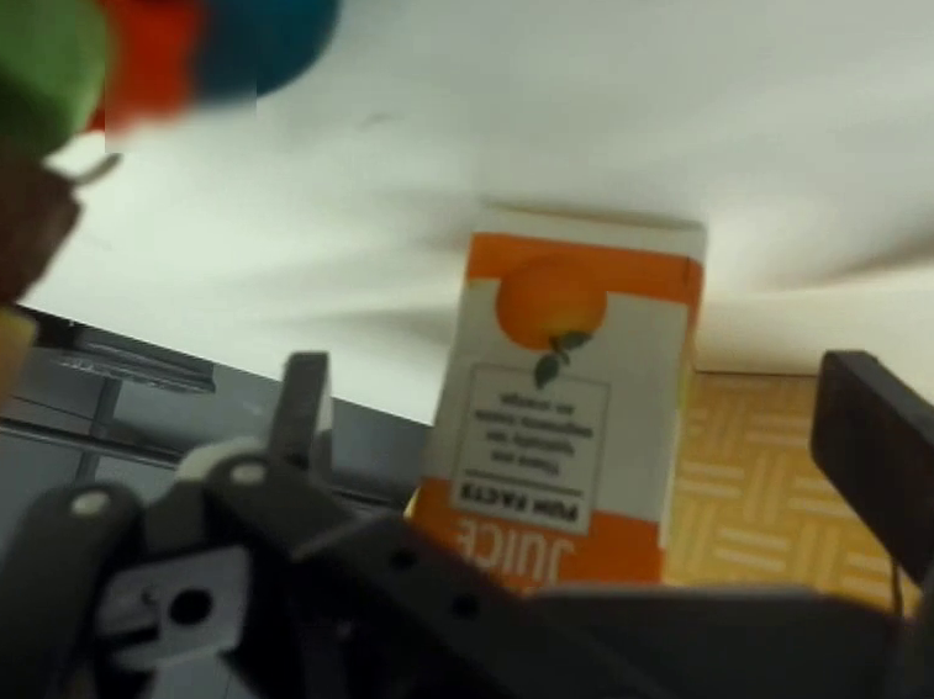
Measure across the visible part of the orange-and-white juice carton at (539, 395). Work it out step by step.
Actual size ≈ 3.8 cm
Endpoints: (443, 382), (679, 415)
Apparent size = √((679 − 443)² + (415 − 382)²) = 238 px
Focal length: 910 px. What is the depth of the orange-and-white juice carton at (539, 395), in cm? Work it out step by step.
Distance = focal length × actual size ÷ apparent size = 910 × 3.8 ÷ 238 = 14.5 cm
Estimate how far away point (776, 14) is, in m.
0.087
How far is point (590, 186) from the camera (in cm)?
14.2
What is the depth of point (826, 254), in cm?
14.8
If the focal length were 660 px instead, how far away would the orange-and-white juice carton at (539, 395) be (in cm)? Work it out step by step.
Distance = focal length × actual size ÷ apparent size = 660 × 3.8 ÷ 238 = 10.5 cm
